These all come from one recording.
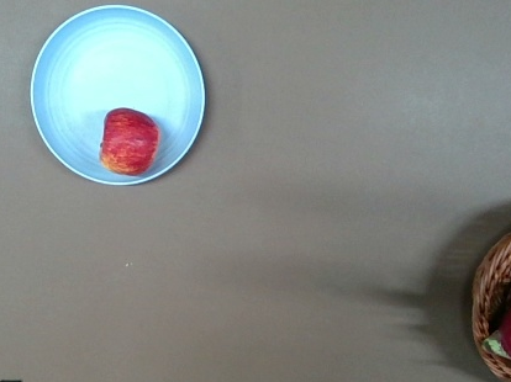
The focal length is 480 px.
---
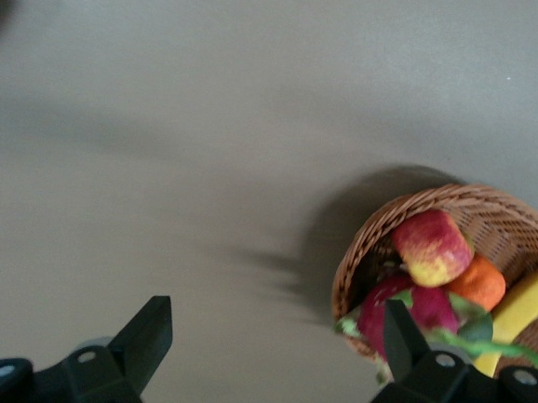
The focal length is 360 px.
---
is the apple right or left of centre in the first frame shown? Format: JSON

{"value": "left"}

